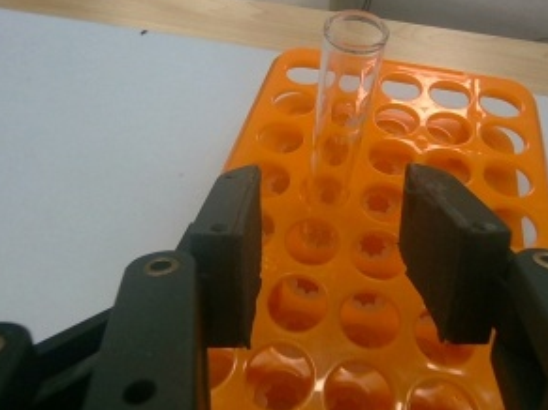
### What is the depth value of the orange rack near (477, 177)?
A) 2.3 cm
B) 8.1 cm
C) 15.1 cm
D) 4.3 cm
C

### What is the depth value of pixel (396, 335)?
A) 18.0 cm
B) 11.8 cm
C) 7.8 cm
B

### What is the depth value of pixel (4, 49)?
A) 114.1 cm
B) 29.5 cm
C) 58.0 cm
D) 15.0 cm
B

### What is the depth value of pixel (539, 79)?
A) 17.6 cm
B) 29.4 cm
B

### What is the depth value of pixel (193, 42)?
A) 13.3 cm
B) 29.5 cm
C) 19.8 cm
B

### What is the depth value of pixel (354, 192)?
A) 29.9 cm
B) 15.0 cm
B

